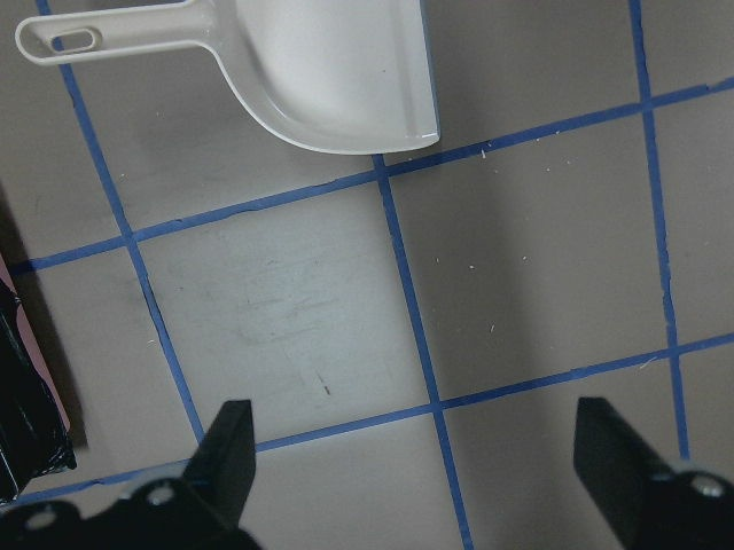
In this image, the depth of the spot at pixel 530,73 is roughly 47.1 centimetres.
The distance from the camera to the spot at pixel 73,83 is 46.5 centimetres.
In this image, the depth of the spot at pixel 617,220 is roughly 49.3 centimetres.
Measured from the camera, the spot at pixel 326,418 is 52.0 centimetres away.
The estimated depth of the spot at pixel 79,330 from the camera is 50.3 centimetres.
